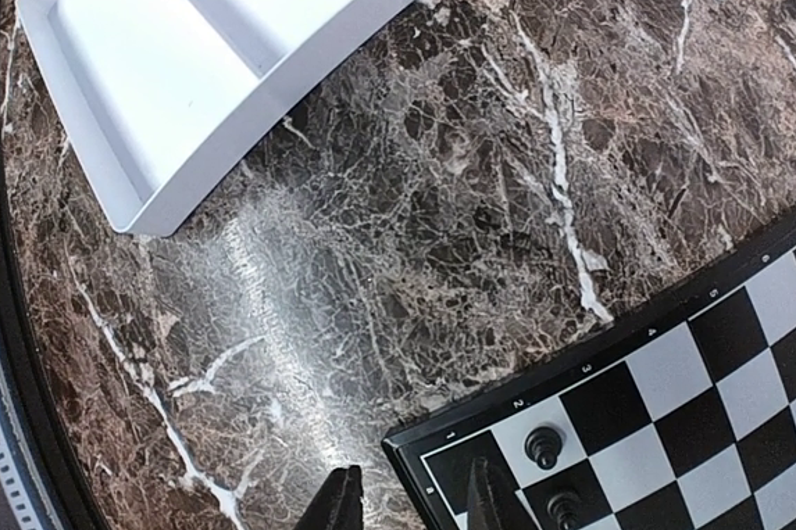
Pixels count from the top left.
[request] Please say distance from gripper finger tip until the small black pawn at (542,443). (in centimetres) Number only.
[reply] 10.1
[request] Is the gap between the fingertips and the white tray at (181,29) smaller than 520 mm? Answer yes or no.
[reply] Yes.
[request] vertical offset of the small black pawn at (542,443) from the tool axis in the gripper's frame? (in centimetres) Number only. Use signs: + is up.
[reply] -6.0
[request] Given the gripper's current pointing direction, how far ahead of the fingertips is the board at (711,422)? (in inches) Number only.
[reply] 2.3
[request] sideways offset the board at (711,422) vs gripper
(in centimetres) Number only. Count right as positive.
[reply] 13.0
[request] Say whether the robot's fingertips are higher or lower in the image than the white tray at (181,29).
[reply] Lower.
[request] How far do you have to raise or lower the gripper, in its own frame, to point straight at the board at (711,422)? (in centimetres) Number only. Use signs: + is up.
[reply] -5.5
